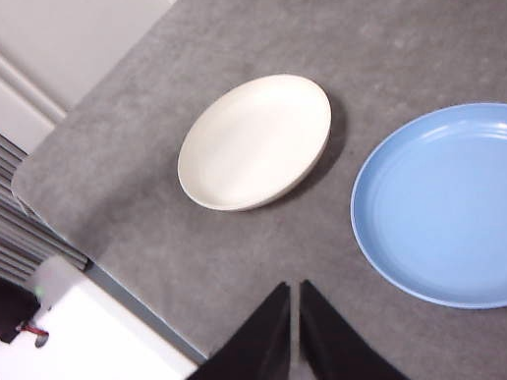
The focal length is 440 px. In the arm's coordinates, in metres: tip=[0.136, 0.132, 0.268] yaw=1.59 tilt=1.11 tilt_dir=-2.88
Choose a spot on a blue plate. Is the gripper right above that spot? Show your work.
Blue plate: pixel (476, 202)
Spot straight below the gripper: below the image
Gap right in the image: about 0.060 m
Gap up in the image: about 0.181 m
Image right, in the arm's axes = (cos(yaw), sin(yaw)) = (cos(1.59), sin(1.59)) = (-0.019, 1.000)
Image up, in the arm's axes = (-sin(yaw), cos(yaw)) = (-1.000, -0.019)
Move = gap right * image right + gap up * image up = 0.060 * (-0.019, 1.000) + 0.181 * (-1.000, -0.019) = (-0.182, 0.057) m
Target = tip + move = (0.136, 0.132) + (-0.182, 0.057) = (-0.046, 0.189) m
Distance to move = sqrt((-0.182)^2 + 0.057^2) = 0.191 m
Lined up (within 0.02 m)? 0.191 >= 0.02, so no
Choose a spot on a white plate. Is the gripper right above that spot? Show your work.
White plate: pixel (256, 141)
Spot straight below the gripper: below the image
Gap right in the image: about -0.158 m
Gap up in the image: about 0.333 m
Image right, in the arm's axes = (cos(yaw), sin(yaw)) = (cos(1.59), sin(1.59)) = (-0.019, 1.000)
Image up, in the arm's axes = (-sin(yaw), cos(yaw)) = (-1.000, -0.019)
Move = gap right * image right + gap up * image up = -0.158 * (-0.019, 1.000) + 0.333 * (-1.000, -0.019) = (-0.330, -0.164) m
Target = tip + move = (0.136, 0.132) + (-0.330, -0.164) = (-0.194, -0.032) m
Distance to move = sqrt((-0.330)^2 + (-0.164)^2) = 0.369 m
Lined up (within 0.02 m)? 0.369 >= 0.02, so no
